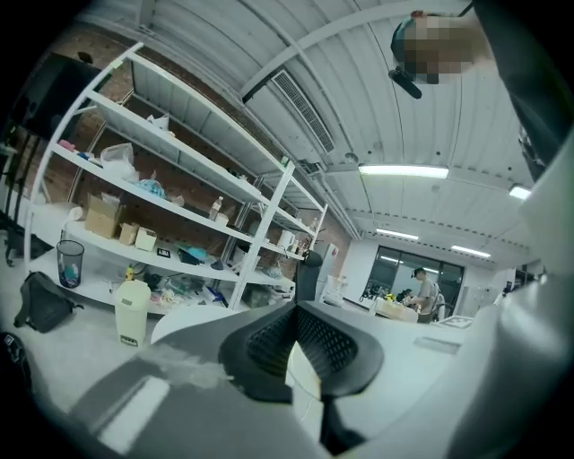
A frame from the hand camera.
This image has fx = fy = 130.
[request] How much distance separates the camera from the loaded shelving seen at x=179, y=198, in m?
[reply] 0.993 meters
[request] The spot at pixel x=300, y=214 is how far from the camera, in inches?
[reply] 105.2 inches
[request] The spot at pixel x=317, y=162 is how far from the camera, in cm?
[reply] 206.9 centimeters
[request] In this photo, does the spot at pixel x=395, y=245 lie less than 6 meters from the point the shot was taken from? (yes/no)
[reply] Yes
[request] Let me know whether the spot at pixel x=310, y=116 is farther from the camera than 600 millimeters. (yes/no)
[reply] Yes
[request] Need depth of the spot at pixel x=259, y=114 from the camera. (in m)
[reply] 1.431 meters
